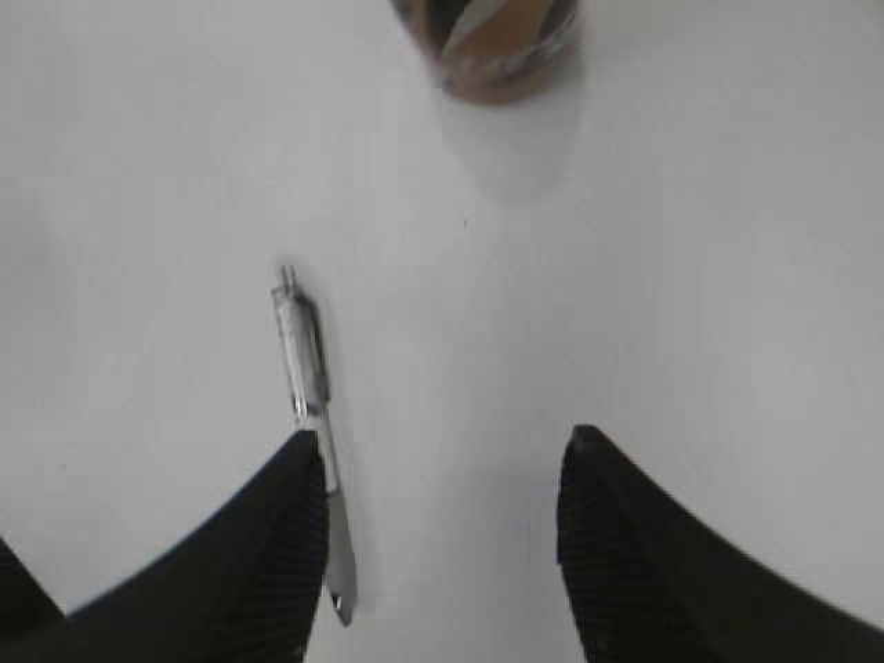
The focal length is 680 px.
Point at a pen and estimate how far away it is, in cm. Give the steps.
Position in the image: (311, 416)
Endpoints: (289, 267), (348, 624)
Span in the image = sqrt((348 - 289)^2 + (624 - 267)^2) = 362 px
Physical span: about 14.7 cm
Depth = focal length * physical span / span in the image = 680 * 14.7 / 362 = 27.6 cm
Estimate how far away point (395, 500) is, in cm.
27.4
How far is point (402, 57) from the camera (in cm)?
26.4
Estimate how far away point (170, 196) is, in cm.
28.1
